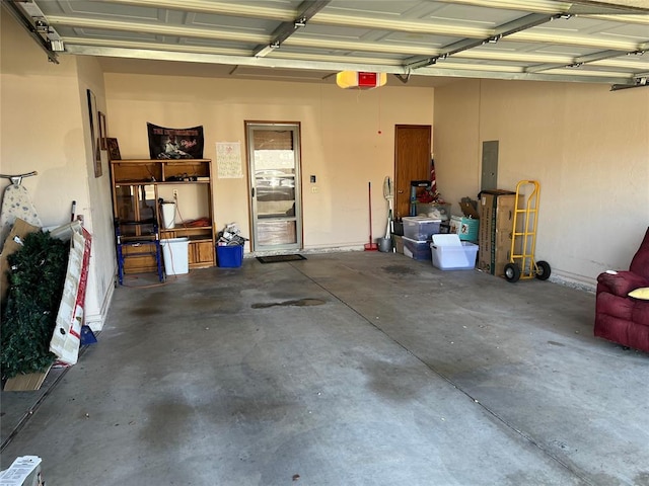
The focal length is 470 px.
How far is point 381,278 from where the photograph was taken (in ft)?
21.3

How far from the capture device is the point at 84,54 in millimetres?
3227

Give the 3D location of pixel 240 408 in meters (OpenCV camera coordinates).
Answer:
(-0.54, 1.08, 3.06)

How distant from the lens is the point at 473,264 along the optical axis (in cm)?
704

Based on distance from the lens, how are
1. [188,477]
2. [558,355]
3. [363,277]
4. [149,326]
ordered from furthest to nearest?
[363,277] → [149,326] → [558,355] → [188,477]

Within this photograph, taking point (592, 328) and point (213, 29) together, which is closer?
point (213, 29)

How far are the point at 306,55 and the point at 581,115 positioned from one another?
386cm

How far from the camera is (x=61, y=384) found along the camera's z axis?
3438mm

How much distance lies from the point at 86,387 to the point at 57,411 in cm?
33

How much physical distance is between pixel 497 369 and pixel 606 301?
1.15m

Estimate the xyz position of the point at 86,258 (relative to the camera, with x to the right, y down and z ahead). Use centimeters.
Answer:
(-205, 14, 405)

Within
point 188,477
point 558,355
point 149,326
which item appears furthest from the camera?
point 149,326

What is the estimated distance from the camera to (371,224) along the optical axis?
876cm

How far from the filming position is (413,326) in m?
4.57

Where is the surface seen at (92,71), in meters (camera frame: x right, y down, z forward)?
(-2.71, -2.01, 5.49)

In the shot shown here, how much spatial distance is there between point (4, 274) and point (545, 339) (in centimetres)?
449

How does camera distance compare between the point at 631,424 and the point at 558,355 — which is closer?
the point at 631,424

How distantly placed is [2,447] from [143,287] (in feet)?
11.9

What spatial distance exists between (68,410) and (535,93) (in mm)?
6411

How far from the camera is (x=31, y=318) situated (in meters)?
3.48

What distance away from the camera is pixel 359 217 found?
28.4 feet

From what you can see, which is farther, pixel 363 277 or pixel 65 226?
pixel 363 277

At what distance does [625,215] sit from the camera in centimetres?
525
